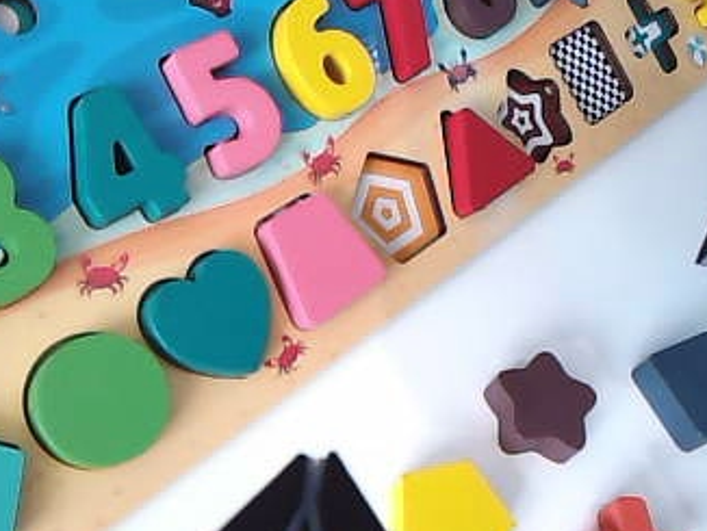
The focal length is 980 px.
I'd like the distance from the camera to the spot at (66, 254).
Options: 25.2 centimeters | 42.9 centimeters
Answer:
25.2 centimeters
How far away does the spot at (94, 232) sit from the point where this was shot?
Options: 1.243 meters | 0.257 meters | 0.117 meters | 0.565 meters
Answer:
0.257 meters
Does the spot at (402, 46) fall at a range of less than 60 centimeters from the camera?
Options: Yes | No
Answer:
Yes
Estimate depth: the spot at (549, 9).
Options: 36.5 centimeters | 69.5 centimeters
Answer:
36.5 centimeters
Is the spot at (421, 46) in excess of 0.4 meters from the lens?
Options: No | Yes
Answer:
No
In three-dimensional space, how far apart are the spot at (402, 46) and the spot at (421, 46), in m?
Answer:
0.008 meters
